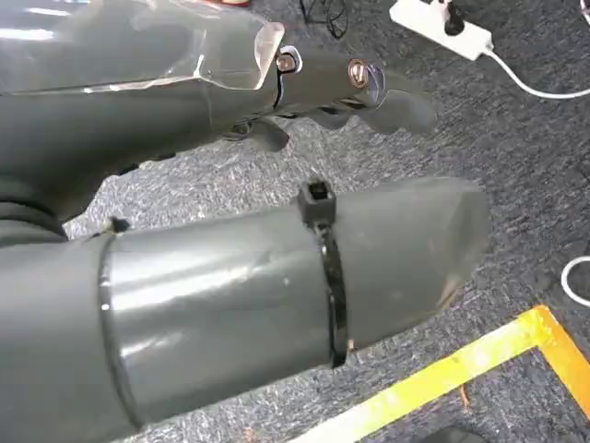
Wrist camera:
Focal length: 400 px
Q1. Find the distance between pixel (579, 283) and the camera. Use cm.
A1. 52.6

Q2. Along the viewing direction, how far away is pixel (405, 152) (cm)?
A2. 70.9

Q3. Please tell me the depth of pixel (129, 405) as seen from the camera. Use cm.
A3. 8.6

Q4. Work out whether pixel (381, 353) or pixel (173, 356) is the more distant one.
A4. pixel (381, 353)

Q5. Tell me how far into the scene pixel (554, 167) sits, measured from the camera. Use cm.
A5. 59.1

